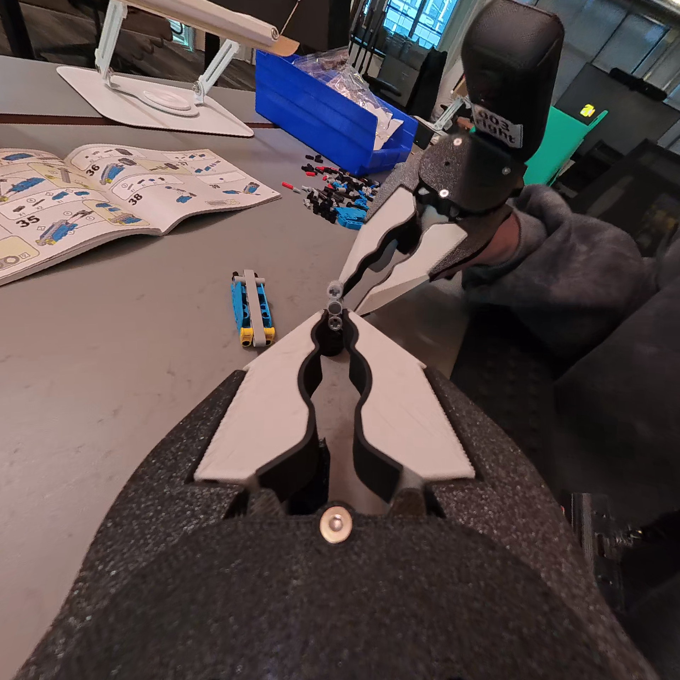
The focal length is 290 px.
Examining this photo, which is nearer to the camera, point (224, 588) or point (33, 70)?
point (224, 588)

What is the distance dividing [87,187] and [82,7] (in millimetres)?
2615

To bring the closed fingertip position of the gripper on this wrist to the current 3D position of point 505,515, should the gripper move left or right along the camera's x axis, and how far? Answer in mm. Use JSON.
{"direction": "right", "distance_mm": 33}

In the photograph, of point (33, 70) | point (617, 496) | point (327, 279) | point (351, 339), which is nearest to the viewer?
point (351, 339)

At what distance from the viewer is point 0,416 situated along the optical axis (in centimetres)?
14.0

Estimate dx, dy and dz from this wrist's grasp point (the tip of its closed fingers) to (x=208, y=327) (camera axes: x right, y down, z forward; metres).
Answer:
(-0.100, 0.005, 0.064)

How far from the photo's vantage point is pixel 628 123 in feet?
14.523

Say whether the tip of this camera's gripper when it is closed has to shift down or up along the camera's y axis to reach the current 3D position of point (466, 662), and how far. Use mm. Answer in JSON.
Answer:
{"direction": "down", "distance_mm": 57}

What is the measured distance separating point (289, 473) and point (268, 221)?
0.333m

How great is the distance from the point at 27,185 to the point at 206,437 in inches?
11.60

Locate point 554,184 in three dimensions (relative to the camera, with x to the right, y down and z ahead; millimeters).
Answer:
(2000, -1446, 2656)

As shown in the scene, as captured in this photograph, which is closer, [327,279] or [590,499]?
[590,499]

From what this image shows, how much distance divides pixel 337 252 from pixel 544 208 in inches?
8.50

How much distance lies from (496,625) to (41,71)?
66.3 cm

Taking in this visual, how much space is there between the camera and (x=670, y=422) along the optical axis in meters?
0.197

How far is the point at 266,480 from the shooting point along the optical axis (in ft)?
0.210

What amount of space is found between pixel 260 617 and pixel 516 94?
0.226 m

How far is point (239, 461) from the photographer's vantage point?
2.61 inches

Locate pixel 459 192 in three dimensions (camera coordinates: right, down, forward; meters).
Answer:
(0.087, -0.108, 0.209)

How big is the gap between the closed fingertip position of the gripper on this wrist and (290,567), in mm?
118

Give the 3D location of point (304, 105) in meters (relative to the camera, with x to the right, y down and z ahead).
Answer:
(-0.065, -0.433, 0.526)

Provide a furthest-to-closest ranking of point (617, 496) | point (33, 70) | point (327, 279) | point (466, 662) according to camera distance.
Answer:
1. point (33, 70)
2. point (327, 279)
3. point (617, 496)
4. point (466, 662)

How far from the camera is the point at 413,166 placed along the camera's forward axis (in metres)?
0.225

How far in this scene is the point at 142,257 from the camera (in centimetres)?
23.6

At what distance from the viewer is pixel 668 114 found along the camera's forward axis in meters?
4.242

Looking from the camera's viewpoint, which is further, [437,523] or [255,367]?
[255,367]

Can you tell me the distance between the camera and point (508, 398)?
258 mm
